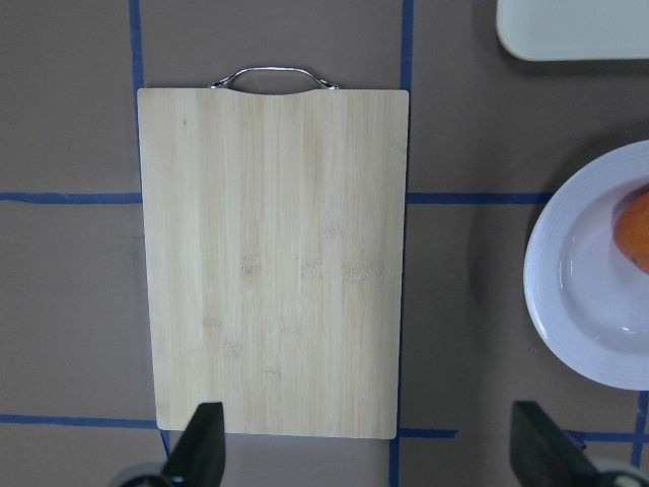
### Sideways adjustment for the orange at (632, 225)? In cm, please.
For the orange at (632, 225): 23.6 cm to the right.

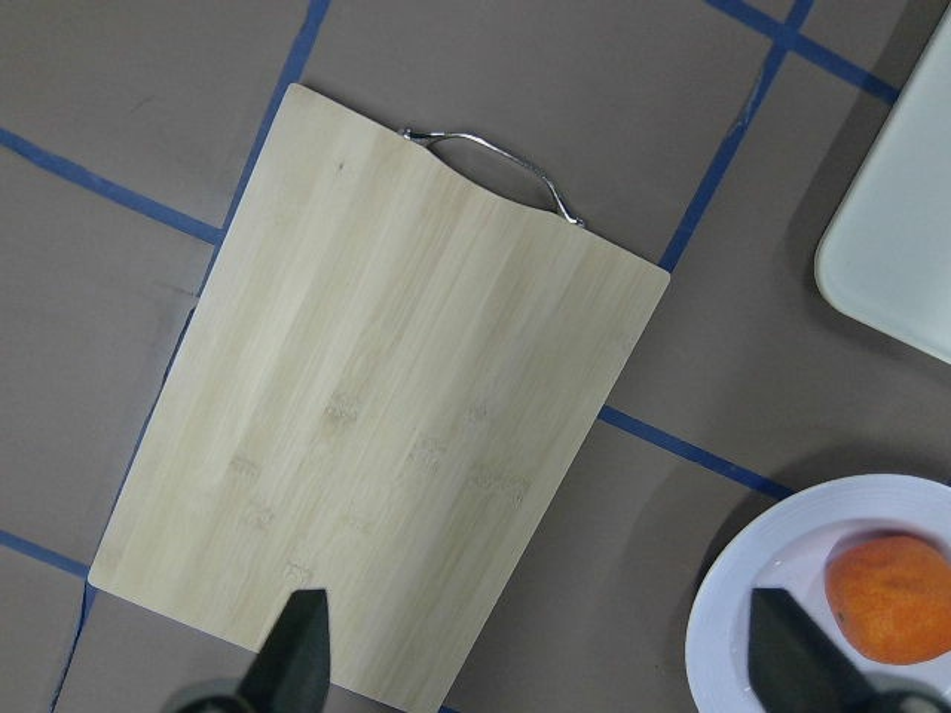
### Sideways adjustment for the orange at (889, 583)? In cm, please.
For the orange at (889, 583): 22.8 cm to the right.

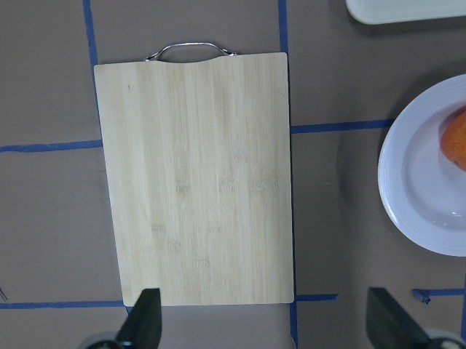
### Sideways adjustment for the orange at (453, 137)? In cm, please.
For the orange at (453, 137): 23.5 cm to the right.

